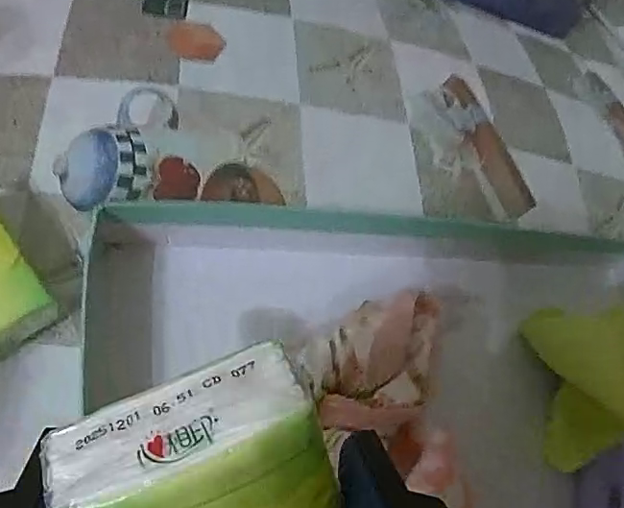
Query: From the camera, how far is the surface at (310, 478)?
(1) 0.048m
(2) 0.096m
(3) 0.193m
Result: (2) 0.096m
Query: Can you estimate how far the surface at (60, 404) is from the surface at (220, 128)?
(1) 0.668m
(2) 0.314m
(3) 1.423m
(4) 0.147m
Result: (4) 0.147m
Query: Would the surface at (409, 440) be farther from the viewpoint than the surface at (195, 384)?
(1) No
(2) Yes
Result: (2) Yes
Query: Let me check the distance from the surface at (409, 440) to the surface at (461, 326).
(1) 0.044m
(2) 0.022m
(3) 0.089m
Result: (3) 0.089m
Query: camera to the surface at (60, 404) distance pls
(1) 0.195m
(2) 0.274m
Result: (1) 0.195m
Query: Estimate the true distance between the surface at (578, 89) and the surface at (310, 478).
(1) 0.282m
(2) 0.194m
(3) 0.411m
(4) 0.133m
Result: (3) 0.411m
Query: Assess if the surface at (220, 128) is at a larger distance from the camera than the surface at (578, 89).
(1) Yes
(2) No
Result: (2) No
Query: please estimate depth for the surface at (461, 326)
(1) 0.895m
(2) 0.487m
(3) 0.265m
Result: (3) 0.265m
